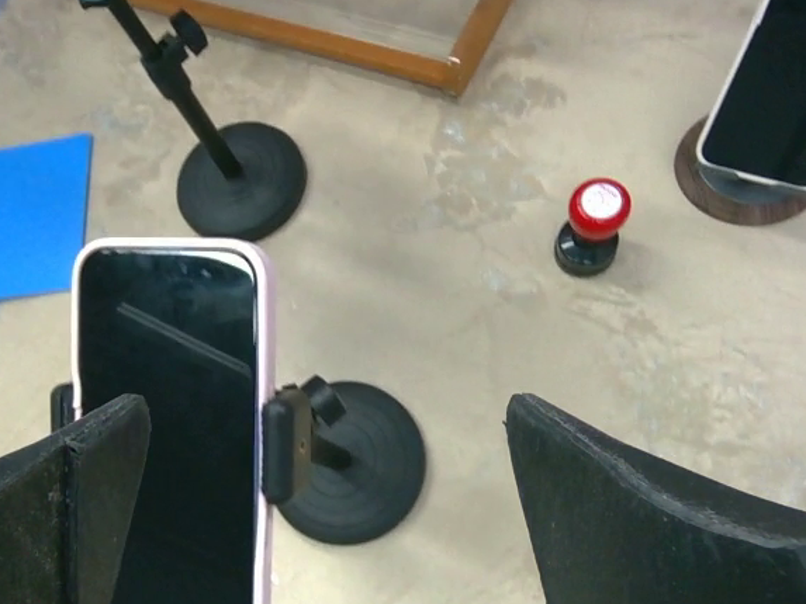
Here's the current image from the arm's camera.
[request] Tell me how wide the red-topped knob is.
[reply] 1.3 in
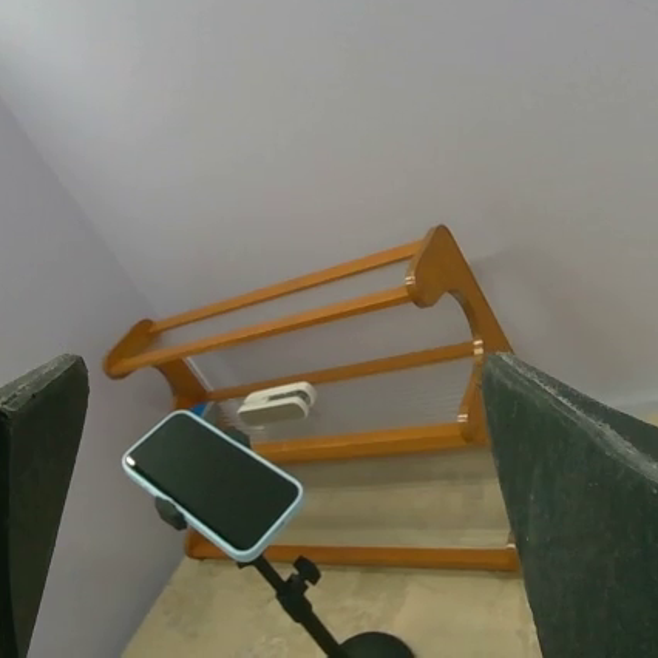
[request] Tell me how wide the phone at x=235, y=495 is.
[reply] 2.9 in
